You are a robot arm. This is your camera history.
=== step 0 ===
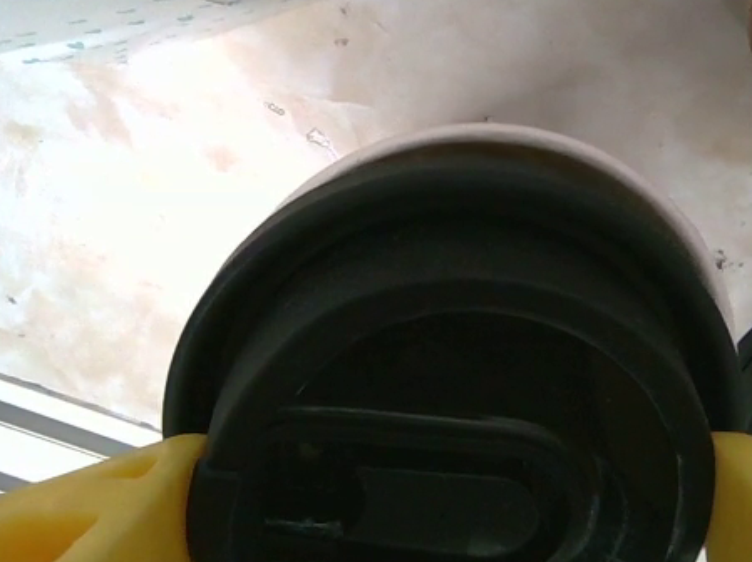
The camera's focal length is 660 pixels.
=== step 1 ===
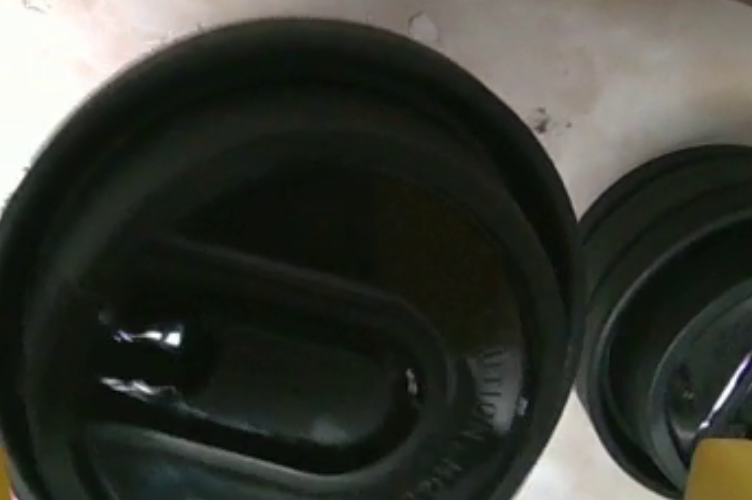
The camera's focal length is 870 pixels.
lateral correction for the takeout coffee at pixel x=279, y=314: Left by 0.4 in
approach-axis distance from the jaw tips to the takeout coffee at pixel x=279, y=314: 1.0 in
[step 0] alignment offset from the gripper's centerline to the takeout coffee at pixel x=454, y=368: Left by 0.0 in, then up by 0.7 in
